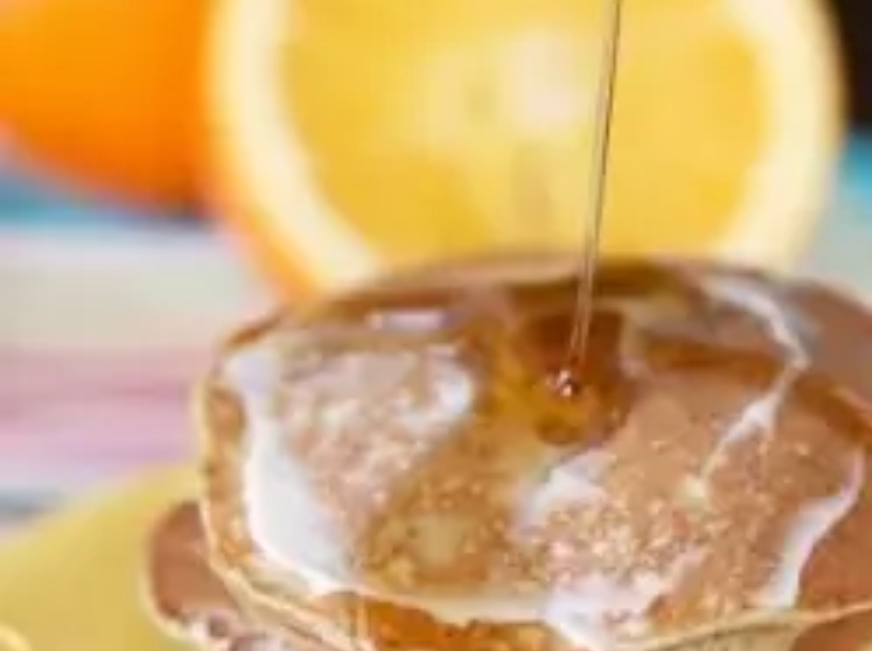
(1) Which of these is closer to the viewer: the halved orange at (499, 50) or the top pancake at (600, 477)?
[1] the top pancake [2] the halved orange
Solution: [1] the top pancake
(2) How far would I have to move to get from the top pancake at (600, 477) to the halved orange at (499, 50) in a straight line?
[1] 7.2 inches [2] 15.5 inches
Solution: [1] 7.2 inches
